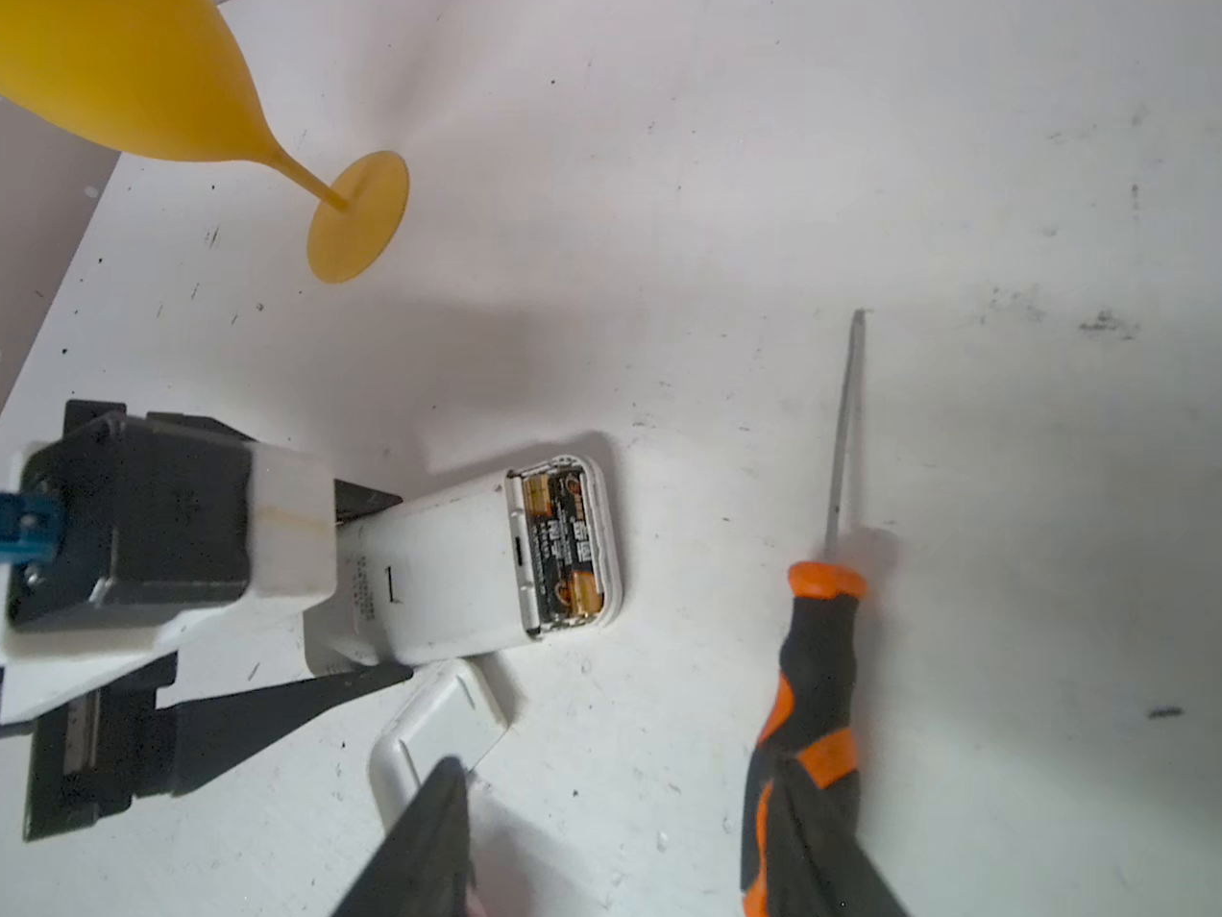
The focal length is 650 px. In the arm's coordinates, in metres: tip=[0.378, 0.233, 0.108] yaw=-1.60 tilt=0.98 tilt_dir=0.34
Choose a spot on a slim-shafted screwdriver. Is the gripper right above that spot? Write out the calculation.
Slim-shafted screwdriver: at (816, 650)
Going straight down, the gripper lands at: (783, 757)
Offset right in the picture ≈ 0.015 m
Offset up in the picture ≈ 0.023 m
Picture right, in the arm's axes = (cos(yaw), sin(yaw)) = (cos(-1.60), sin(-1.60)) = (-0.029, -1.000)
Picture up, in the arm's axes = (-sin(yaw), cos(yaw)) = (1.000, -0.029)
Move = offset right * picture right + offset up * picture up = 0.015 * (-0.029, -1.000) + 0.023 * (1.000, -0.029) = (0.023, -0.016) m
Target = tip + move = (0.378, 0.233) + (0.023, -0.016) = (0.401, 0.217) m
Length of the move = sqrt(0.023^2 + (-0.016)^2) = 0.028 m
Lined up (within 0.02 m)? 0.028 >= 0.02, so no
